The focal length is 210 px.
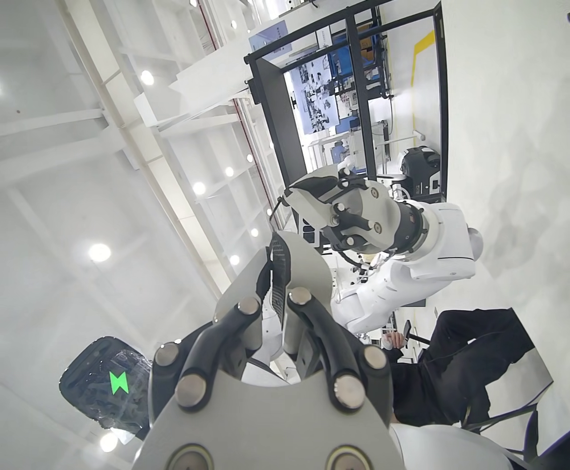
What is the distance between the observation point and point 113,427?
0.396 metres

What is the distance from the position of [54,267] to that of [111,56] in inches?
95.18

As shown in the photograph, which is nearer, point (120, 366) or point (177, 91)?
point (120, 366)

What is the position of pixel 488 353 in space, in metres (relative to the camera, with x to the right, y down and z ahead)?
(0.786, 0.446, 0.731)

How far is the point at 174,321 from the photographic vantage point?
303.9 cm

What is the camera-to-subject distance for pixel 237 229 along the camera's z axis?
4.058 m

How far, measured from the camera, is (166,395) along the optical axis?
2.38 inches

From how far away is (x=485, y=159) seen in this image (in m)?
0.286

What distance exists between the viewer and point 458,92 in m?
0.323

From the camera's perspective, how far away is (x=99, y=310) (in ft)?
7.803

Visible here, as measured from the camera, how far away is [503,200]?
258 millimetres

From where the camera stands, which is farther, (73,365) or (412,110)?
(412,110)

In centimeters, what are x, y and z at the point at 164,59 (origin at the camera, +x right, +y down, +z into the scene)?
(-166.0, -256.6, 301.3)

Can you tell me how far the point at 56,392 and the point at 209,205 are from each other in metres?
2.828

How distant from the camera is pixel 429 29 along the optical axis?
153.9 centimetres

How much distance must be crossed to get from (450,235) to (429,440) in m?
0.362

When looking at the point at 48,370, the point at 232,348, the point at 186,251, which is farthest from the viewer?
the point at 186,251

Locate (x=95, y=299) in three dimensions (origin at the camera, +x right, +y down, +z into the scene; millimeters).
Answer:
(-2039, 757, 2357)

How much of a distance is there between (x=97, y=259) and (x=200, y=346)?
10.223 ft

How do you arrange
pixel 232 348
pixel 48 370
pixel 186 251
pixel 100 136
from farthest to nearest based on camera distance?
pixel 186 251
pixel 100 136
pixel 48 370
pixel 232 348

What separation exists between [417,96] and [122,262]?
3864 millimetres

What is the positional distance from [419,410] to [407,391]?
0.280ft

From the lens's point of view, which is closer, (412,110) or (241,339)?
(241,339)
